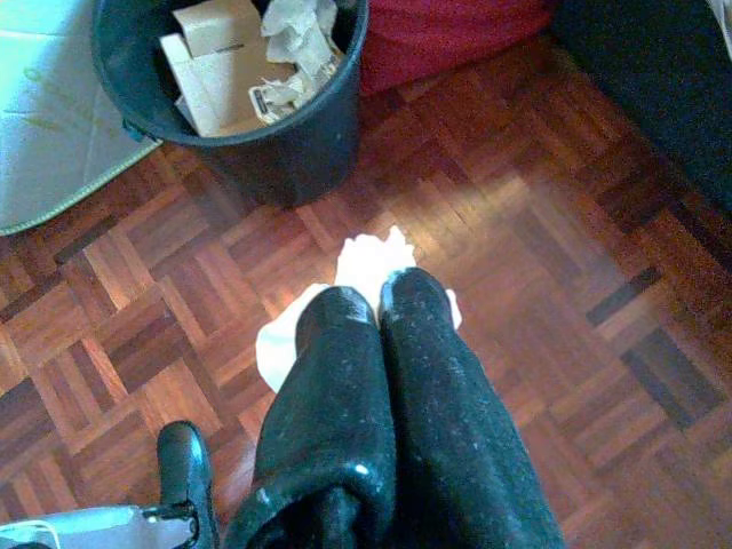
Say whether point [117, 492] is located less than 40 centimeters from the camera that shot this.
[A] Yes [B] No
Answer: [B]
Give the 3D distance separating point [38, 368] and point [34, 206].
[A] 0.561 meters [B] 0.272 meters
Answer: [B]
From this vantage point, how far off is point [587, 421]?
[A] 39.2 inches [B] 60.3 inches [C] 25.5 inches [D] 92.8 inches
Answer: [C]
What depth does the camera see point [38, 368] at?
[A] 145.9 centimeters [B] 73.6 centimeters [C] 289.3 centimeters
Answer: [B]
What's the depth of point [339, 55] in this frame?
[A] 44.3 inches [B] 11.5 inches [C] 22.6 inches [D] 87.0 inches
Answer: [C]
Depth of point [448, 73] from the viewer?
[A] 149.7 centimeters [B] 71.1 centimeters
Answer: [B]
